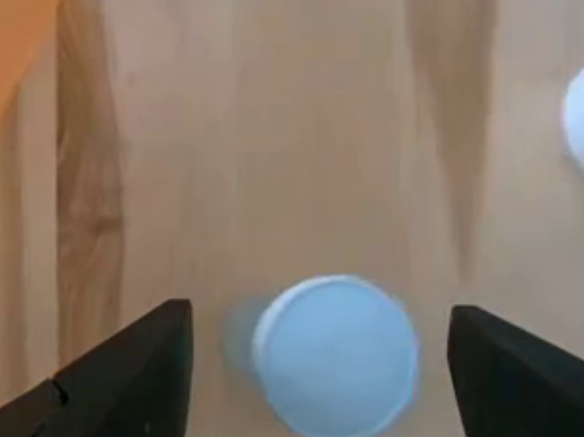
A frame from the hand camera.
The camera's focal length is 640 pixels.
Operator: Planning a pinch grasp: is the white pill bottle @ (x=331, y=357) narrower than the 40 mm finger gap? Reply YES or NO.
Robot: YES
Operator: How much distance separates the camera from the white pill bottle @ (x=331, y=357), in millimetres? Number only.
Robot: 103
